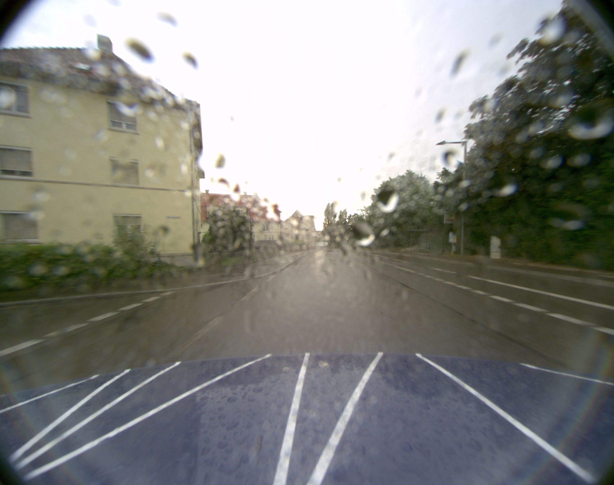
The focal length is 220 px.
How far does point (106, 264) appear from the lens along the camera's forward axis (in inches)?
326

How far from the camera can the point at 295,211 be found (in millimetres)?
67824

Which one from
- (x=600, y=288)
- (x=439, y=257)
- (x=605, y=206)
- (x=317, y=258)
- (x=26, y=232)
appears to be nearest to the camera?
(x=600, y=288)

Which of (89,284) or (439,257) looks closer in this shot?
(89,284)

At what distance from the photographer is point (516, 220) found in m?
11.1

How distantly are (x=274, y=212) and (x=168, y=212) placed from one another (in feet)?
97.2

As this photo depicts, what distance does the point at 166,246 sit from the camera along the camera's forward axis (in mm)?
11795

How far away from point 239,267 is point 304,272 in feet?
14.1

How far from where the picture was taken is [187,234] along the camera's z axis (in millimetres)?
12165

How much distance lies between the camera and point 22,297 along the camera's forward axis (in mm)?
7166

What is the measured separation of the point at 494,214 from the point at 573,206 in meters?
4.18

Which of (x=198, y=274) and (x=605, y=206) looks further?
(x=198, y=274)

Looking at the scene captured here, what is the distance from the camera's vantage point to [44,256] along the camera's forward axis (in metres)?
7.39

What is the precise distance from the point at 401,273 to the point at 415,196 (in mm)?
16860

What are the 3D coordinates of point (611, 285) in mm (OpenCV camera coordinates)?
(9140, 1207, 6496)

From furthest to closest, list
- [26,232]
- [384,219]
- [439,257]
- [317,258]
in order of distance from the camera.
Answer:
1. [384,219]
2. [317,258]
3. [439,257]
4. [26,232]

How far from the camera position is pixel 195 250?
50.1 ft

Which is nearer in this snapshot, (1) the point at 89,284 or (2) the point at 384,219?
(1) the point at 89,284

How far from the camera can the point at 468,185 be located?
13937 mm

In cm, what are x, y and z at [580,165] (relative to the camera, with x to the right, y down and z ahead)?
(1210, -352, 960)

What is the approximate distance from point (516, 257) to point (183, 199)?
18.1 meters

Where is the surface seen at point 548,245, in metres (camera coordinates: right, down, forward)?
(10.32, 0.01, 9.24)

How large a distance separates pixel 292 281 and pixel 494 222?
1188cm
